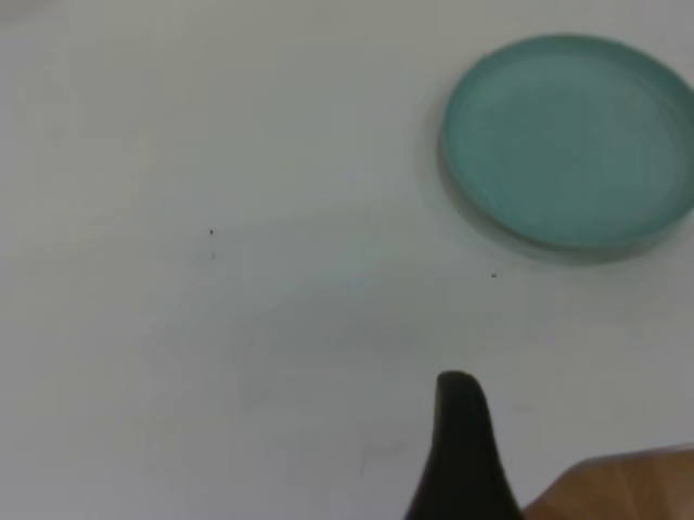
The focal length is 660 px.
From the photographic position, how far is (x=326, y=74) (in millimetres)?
572

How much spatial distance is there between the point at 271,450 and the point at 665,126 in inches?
15.21

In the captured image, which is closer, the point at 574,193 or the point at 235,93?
the point at 574,193

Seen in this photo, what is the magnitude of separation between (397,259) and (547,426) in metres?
0.154

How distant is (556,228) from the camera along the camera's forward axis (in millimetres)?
489

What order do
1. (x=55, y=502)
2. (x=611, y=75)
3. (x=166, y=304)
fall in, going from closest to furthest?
(x=55, y=502) < (x=166, y=304) < (x=611, y=75)

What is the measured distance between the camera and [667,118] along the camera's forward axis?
1.731ft

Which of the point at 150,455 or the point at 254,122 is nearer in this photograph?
the point at 150,455

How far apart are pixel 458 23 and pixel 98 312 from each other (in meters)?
0.386

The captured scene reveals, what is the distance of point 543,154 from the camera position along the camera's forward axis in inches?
20.48

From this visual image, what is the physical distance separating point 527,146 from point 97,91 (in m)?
0.367

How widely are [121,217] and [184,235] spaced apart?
54mm

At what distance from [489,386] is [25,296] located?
34.1 cm

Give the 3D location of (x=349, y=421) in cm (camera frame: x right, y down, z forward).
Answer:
(-0.3, 10.2, 44.0)

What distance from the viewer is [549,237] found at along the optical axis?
1.586ft

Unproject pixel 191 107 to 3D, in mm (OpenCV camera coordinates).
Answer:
(-138, -136, 565)

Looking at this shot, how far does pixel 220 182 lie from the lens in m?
0.530

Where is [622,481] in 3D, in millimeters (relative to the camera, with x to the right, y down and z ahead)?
(169, 135, 422)

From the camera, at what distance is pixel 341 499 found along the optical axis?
419 mm

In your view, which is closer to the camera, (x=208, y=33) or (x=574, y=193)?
(x=574, y=193)

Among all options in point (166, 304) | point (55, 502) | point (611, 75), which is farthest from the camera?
point (611, 75)

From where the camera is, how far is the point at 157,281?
49.4 centimetres

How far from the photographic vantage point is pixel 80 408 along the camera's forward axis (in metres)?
0.454
